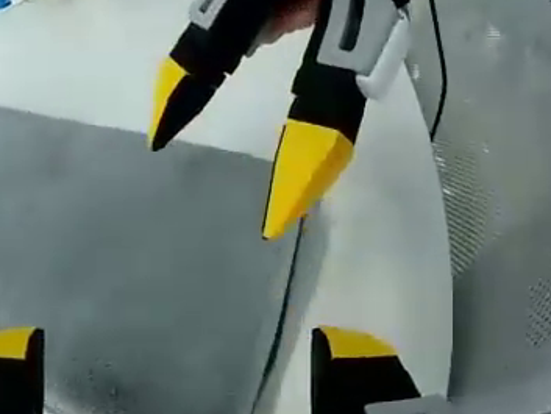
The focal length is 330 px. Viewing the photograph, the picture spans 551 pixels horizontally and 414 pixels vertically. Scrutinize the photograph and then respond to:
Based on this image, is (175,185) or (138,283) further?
(175,185)

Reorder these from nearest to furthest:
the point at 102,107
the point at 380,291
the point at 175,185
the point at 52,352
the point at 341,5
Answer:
the point at 341,5 < the point at 52,352 < the point at 380,291 < the point at 175,185 < the point at 102,107

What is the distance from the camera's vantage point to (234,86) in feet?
0.929

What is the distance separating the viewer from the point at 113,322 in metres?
0.149

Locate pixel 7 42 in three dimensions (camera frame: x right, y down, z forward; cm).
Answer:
(-41.5, -26.5, 35.0)

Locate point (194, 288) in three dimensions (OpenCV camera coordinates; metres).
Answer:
(-0.042, 0.043, 0.168)

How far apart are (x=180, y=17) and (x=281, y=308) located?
1.290 ft

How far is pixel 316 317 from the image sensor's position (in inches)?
6.60

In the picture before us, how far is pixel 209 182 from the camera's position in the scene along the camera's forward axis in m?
0.212

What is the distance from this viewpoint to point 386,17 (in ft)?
0.333

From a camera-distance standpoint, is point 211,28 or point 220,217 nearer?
point 211,28

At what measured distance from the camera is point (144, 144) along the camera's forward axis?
228 millimetres

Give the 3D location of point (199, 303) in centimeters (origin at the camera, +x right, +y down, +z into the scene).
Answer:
(-3.8, 5.1, 16.4)

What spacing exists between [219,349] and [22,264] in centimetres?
13.0

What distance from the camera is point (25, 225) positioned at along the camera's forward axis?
0.172m

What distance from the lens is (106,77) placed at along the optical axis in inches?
11.15

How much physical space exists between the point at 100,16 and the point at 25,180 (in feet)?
1.135

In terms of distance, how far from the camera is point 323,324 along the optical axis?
0.166 m

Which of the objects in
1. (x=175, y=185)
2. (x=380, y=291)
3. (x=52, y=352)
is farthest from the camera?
(x=175, y=185)

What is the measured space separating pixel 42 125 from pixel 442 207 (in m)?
0.336

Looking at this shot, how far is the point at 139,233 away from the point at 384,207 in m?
0.159

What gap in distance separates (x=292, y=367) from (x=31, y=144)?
257 millimetres

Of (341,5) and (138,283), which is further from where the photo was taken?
(138,283)
